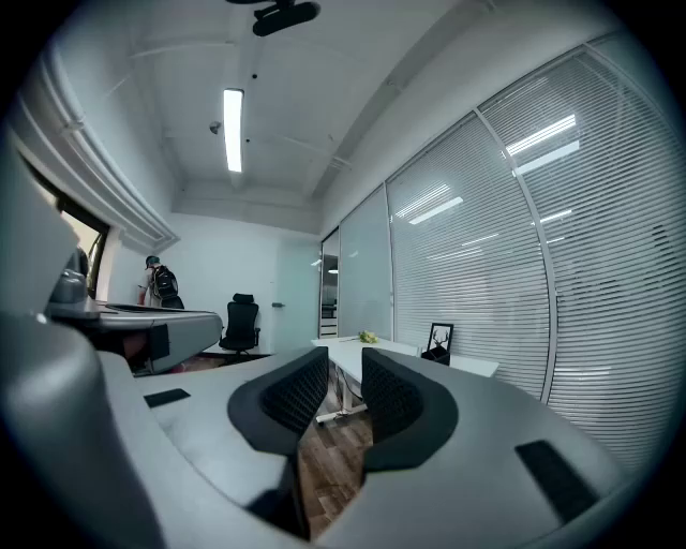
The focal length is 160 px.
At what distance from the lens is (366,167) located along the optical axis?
2011 millimetres

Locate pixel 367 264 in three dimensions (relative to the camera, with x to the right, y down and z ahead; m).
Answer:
(0.261, -0.091, 1.873)

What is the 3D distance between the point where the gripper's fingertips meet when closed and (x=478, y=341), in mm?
1092

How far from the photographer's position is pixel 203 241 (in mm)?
2572

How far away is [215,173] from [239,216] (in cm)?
108.8

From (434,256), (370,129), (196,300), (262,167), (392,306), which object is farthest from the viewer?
(262,167)

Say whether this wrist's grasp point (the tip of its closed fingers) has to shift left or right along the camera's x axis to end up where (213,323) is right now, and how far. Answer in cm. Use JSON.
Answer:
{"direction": "left", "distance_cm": 12.0}

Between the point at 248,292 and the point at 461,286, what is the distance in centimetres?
323.5

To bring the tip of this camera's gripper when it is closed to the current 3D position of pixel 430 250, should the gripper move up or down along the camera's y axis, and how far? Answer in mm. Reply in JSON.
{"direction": "up", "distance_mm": 218}

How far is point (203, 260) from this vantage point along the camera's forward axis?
2543 millimetres

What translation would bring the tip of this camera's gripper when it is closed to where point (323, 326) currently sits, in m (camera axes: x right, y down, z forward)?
(-0.453, 1.111, 3.250)

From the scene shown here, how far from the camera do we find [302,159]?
2.580 m

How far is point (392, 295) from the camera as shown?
4.747 feet

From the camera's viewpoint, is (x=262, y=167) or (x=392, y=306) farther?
(x=262, y=167)

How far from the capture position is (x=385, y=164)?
164.7cm

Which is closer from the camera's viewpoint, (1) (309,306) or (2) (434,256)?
(2) (434,256)

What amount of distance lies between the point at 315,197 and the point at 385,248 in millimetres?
2820

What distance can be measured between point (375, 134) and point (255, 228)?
2757 millimetres

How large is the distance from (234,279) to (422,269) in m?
3.134

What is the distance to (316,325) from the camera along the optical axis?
3.307 meters

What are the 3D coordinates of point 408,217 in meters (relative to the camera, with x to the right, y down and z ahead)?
(0.568, -0.487, 1.341)

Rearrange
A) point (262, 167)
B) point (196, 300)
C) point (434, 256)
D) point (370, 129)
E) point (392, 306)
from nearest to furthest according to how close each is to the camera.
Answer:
point (434, 256) < point (392, 306) < point (370, 129) < point (196, 300) < point (262, 167)

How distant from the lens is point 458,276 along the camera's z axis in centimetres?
93.1

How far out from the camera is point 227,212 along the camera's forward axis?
2.838 meters

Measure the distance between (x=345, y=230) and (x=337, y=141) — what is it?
136.7cm

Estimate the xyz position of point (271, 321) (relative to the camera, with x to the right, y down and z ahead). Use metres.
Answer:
(-1.414, 0.951, 2.923)
